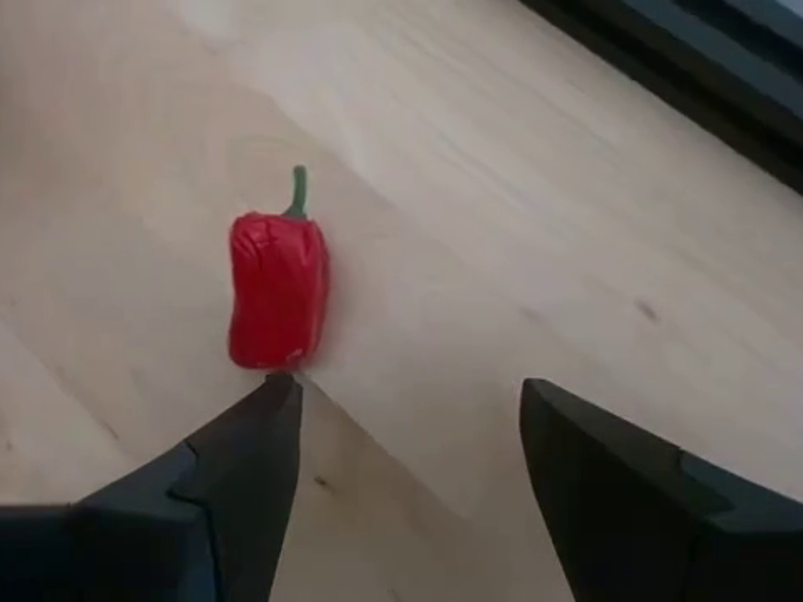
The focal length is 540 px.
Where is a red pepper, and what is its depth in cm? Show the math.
Position in the image: (276, 241)
Edges: (233, 268), (327, 268)
Apparent size = 327 − 233 = 94 px
True size ≈ 2.1 cm
Depth = focal length × true size ÷ apparent size = 540 × 2.1 ÷ 94 = 12.1 cm
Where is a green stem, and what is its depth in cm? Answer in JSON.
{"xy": [300, 178], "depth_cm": 14.5}
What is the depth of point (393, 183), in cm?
14.1
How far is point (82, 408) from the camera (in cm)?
14.2
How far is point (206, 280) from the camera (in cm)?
14.4
